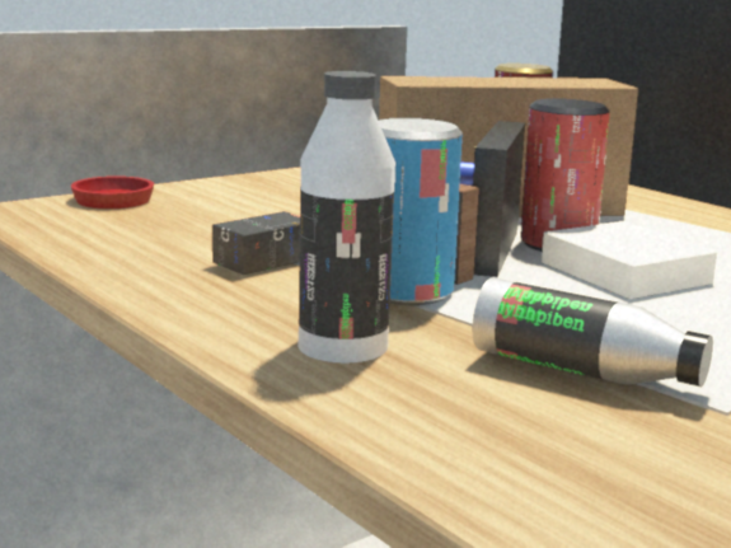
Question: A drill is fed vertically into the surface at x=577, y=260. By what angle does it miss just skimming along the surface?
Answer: 0°

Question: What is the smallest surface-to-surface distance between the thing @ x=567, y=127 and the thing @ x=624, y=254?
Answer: 0.004 meters

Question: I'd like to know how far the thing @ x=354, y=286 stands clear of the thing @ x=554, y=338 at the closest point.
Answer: 0.053 meters

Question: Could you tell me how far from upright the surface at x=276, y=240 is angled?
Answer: 0°

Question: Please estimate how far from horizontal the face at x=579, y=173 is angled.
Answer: 90°

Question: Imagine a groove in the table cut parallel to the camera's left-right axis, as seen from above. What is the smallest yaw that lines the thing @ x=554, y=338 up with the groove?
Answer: 31°

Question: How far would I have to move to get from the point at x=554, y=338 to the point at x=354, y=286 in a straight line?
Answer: 0.121 meters

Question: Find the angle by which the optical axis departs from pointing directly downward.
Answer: 73°

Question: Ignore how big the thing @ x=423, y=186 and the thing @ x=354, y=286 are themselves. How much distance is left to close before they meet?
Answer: 0.050 meters

